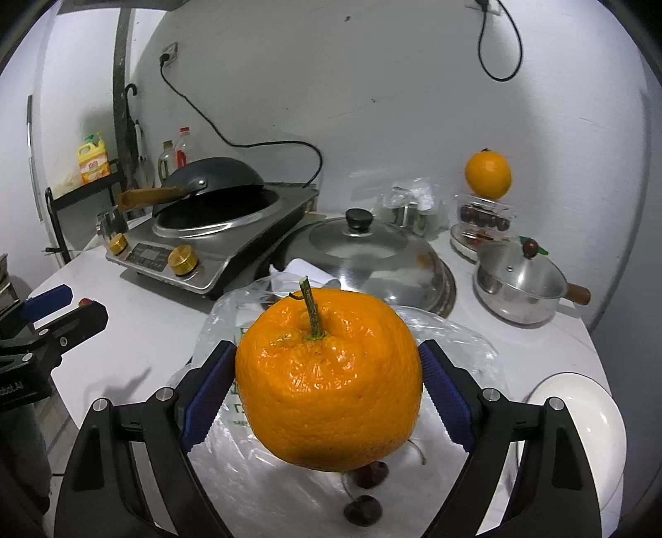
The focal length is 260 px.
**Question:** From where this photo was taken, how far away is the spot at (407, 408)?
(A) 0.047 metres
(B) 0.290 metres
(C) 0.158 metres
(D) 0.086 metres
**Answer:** D

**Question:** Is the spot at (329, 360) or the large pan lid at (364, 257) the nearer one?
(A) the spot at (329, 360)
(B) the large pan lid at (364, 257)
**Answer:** A

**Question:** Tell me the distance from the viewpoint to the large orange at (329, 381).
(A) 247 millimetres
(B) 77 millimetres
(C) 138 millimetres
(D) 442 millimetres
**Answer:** B

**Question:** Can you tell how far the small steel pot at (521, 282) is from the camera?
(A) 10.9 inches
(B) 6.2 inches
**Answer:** A

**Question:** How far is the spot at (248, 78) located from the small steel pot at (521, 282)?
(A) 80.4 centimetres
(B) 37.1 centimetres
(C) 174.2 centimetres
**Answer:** A

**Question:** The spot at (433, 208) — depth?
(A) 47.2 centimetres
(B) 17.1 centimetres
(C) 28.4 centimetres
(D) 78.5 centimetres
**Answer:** A

